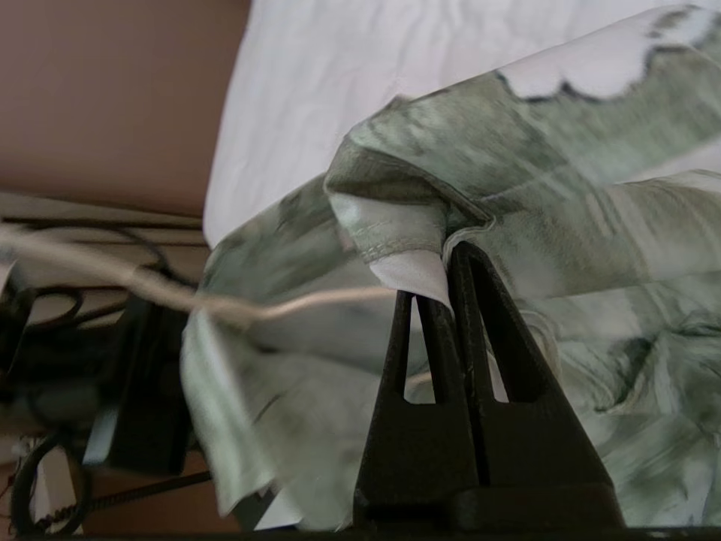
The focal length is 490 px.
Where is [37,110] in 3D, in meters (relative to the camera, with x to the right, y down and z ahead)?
(-0.890, -0.445, 1.419)

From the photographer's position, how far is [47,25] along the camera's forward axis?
1.35 meters

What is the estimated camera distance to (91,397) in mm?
264

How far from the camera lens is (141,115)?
155.1cm

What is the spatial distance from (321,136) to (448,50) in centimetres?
20.1

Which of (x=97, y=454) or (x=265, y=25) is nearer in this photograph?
(x=97, y=454)

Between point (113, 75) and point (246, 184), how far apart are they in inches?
39.58

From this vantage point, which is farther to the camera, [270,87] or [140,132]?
[140,132]

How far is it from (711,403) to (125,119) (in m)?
1.67

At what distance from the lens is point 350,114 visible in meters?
0.57

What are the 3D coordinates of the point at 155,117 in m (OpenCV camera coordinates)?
(-0.637, -0.479, 1.573)

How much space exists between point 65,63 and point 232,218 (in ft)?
3.29

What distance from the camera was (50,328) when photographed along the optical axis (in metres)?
0.28

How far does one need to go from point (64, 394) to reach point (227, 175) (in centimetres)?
59.4

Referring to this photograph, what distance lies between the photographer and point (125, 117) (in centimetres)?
153.0

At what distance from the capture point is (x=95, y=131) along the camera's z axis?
4.936 ft

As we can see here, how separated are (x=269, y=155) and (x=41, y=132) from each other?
1.09 metres

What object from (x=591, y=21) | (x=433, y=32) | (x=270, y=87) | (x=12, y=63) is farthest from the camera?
(x=12, y=63)

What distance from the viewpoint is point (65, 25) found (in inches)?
53.94

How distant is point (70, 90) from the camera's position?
1.44 m

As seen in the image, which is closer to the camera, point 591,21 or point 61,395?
point 61,395

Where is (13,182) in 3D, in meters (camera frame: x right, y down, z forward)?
(-0.982, -0.251, 1.463)

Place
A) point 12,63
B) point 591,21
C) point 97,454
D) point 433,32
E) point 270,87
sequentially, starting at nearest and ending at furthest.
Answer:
1. point 97,454
2. point 591,21
3. point 433,32
4. point 270,87
5. point 12,63
